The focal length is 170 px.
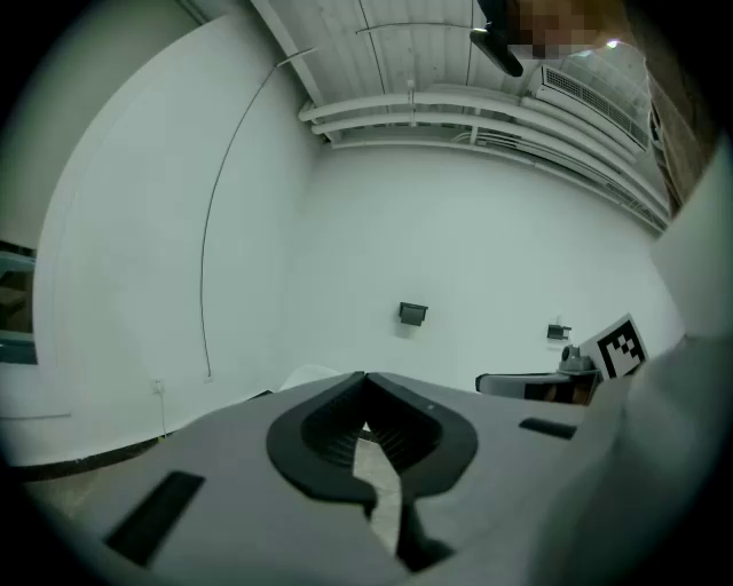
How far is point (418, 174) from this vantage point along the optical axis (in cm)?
131.9

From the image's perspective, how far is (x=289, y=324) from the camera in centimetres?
141.8

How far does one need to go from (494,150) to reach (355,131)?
1.47m

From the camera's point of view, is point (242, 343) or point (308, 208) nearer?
point (242, 343)

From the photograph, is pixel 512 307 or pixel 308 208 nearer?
pixel 512 307

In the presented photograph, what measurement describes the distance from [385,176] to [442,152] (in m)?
0.62

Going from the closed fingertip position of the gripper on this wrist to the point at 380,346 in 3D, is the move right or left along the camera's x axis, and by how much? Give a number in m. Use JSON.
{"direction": "right", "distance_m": 0.099}

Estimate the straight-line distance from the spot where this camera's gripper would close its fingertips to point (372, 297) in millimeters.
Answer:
1161

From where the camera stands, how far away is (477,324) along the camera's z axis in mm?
1059

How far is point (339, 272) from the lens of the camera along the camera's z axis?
136.5 centimetres

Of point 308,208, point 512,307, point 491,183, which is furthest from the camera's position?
point 308,208

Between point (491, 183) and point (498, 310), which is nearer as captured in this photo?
point (498, 310)

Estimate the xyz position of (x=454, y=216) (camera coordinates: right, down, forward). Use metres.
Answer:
(0.683, -0.561, 1.197)

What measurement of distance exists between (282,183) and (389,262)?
1123mm

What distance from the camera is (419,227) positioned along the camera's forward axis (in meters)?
1.25

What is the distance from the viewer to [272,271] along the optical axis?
1.33 meters

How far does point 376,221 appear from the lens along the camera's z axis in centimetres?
135.0

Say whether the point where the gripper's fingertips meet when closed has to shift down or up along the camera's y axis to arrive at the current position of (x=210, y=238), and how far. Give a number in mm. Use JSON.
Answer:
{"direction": "up", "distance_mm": 350}

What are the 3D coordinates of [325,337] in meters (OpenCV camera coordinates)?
(-0.317, 0.381, 1.319)

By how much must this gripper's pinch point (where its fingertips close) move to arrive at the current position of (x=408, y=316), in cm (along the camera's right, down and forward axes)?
(26.5, 12.4, 97.6)

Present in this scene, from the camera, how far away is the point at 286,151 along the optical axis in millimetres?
1178

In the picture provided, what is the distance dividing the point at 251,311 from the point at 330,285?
65.2 cm

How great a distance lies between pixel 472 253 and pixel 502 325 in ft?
1.83

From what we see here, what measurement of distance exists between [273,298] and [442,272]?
1381mm

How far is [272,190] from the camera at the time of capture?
1.16 m

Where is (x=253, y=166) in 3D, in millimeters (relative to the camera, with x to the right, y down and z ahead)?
(-789, -864, 934)

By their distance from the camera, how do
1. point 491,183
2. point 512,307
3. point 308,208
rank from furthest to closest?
point 308,208
point 491,183
point 512,307
